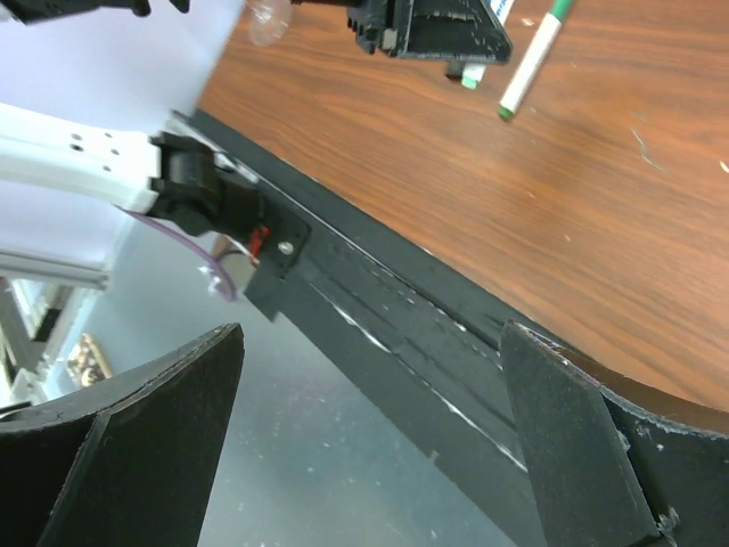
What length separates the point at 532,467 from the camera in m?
0.119

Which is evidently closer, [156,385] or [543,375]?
[156,385]

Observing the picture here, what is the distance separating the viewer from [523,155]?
0.390m

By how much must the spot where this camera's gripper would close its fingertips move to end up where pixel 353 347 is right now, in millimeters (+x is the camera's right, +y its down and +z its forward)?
(-18, 48, 299)

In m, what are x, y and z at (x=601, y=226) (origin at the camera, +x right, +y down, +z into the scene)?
(0.178, -0.042, 0.346)

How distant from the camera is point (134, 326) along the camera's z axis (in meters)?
0.675

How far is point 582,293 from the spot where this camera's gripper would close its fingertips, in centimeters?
25.6

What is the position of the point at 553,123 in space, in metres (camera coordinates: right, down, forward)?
(0.153, -0.134, 0.380)

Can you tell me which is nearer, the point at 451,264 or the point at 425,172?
the point at 451,264

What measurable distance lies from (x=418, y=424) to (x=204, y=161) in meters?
0.335

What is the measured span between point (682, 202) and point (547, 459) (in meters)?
0.294

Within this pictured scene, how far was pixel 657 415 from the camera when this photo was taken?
0.076m

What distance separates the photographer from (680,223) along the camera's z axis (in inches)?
12.50

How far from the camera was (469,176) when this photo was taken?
16.35 inches

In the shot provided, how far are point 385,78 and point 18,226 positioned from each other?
57.7 centimetres

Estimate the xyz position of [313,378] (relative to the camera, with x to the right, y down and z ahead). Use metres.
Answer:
(-0.063, 0.103, 0.470)

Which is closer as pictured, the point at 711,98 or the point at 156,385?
the point at 156,385

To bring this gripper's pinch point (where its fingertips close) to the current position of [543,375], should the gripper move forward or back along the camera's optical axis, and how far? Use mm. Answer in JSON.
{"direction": "back", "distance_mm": 37}

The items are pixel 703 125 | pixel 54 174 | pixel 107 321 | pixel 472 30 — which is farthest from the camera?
pixel 107 321

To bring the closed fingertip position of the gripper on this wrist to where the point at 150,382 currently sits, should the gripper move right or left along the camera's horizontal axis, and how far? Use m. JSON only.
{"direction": "left", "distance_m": 0.045}

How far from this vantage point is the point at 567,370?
101 millimetres

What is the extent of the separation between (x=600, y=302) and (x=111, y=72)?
0.695 m

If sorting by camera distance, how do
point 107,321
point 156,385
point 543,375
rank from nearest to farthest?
1. point 156,385
2. point 543,375
3. point 107,321

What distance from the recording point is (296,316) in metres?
0.497

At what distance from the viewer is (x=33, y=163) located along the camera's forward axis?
369mm

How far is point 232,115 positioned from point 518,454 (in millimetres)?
565
